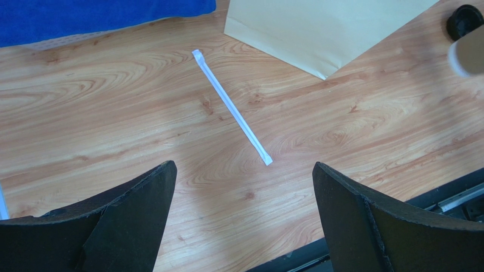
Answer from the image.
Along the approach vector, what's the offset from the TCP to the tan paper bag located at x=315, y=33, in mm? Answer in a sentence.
It's 267 mm.
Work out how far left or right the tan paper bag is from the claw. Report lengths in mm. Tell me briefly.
Roughly 100 mm right for the tan paper bag.
